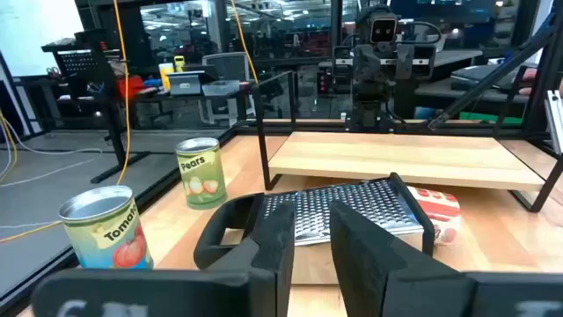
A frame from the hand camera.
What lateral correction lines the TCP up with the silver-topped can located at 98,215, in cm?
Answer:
Roughly 18.8 centimeters to the left for the silver-topped can located at 98,215.
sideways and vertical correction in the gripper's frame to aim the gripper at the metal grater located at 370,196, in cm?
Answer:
The sideways and vertical offset from the gripper's axis to the metal grater located at 370,196 is 8.8 centimeters to the right and 9.3 centimeters down.
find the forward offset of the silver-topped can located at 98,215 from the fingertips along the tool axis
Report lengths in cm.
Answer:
13.9 centimeters ahead.
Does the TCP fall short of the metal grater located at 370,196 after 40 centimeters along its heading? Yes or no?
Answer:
No
